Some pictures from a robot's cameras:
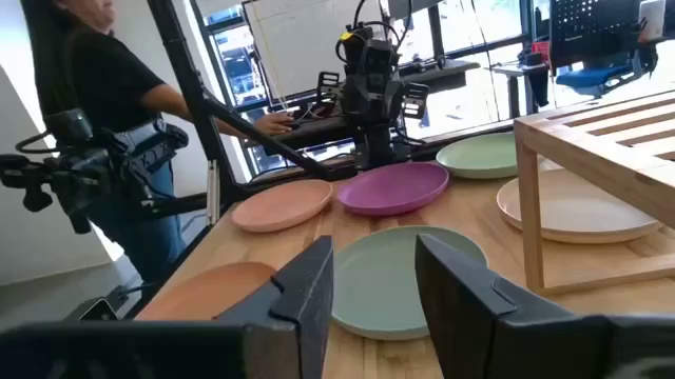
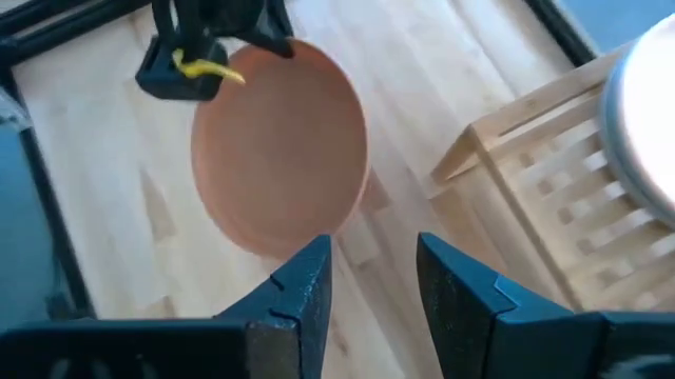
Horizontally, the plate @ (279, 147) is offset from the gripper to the left.
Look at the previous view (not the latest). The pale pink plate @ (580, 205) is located 44.4 centimetres from the end effector's fingertips.
